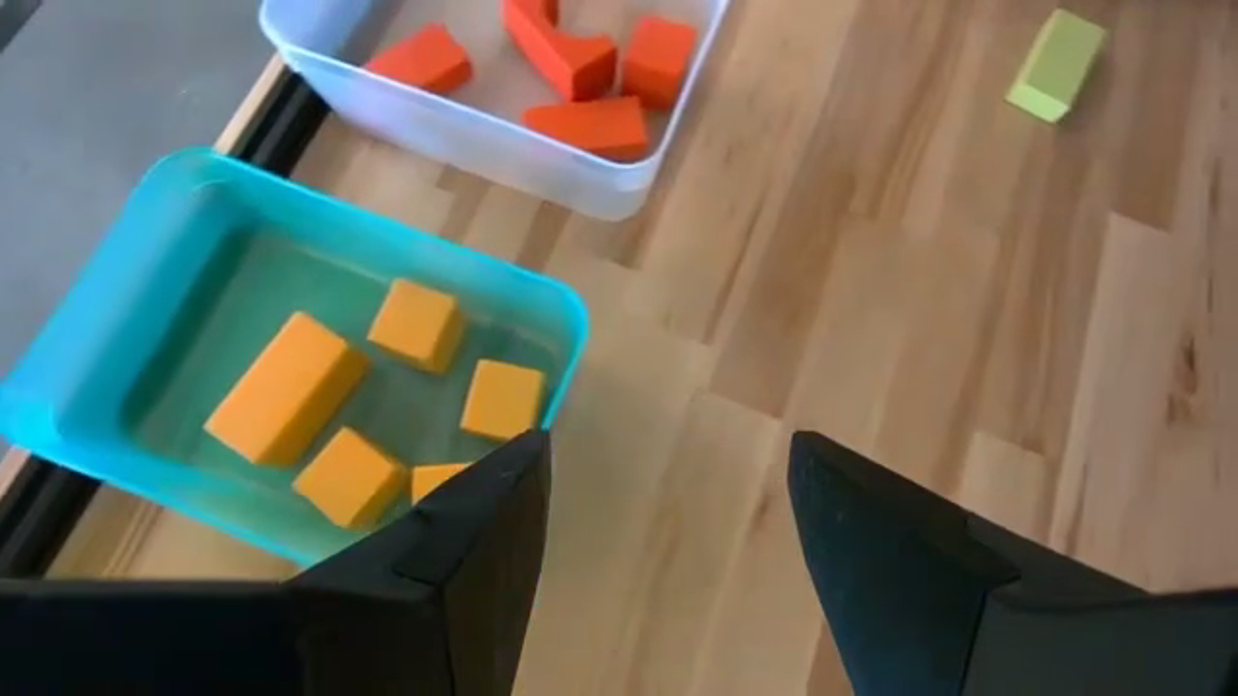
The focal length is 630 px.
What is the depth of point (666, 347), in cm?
30.2
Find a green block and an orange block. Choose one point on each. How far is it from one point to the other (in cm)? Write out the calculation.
Green block: at (1059, 60), depth ≈ 34.3 cm
Orange block: at (428, 64), depth ≈ 31.6 cm
Gap in the image plane ≈ 34.1 cm
Depth gap = 34.3 - 31.6 = 2.7 cm
Straight-line distance = sqrt(gap in the image plane^2 + depth gap^2) = sqrt(34.1^2 + 2.7^2) = 34.2 cm
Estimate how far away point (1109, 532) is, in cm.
28.4
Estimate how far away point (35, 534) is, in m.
0.254
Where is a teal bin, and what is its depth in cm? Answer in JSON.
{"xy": [235, 250], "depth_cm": 29.4}
